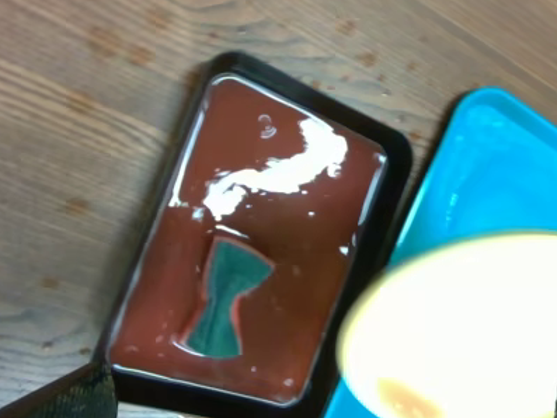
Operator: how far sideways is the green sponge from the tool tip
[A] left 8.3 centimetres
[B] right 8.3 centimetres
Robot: A
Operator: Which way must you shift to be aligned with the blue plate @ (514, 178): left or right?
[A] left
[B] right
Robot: B
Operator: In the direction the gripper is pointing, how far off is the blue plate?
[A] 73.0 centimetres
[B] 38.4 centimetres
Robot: B
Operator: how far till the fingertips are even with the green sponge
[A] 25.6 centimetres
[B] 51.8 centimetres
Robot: A
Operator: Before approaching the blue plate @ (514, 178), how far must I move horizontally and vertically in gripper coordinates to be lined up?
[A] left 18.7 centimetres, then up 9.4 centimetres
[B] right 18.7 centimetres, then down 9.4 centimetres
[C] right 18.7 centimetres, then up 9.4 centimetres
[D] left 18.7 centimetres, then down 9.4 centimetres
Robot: B
